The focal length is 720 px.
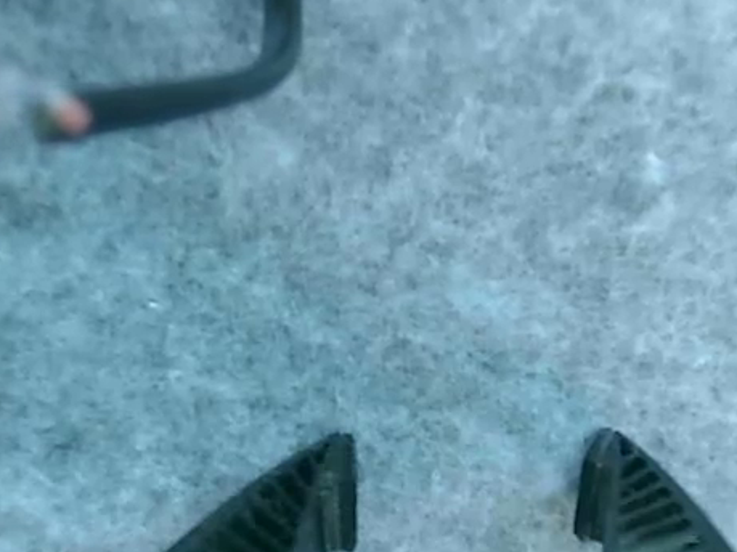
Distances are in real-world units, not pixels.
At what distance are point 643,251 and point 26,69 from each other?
97 millimetres

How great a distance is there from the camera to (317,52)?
0.363ft

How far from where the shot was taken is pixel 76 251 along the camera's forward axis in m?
0.115

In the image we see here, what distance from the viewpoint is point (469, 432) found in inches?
4.52

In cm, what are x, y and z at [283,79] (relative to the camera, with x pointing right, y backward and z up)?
(-1.3, -11.1, 2.9)

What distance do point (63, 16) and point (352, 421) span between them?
0.243 feet

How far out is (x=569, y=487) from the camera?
0.115 m

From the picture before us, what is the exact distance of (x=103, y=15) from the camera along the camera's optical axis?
112mm

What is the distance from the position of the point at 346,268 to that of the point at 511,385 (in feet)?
0.106

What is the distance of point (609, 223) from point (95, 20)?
0.082 m

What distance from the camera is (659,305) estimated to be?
11.1 cm

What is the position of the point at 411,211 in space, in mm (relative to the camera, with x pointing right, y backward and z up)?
(7, -112, 10)

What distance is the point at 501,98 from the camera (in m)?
0.110

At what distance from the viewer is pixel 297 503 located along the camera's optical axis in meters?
0.098

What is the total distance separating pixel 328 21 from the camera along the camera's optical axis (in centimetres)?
11.0

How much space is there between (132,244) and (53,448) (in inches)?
1.40

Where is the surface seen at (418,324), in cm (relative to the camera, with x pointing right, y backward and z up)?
(0.8, -11.4, -0.8)
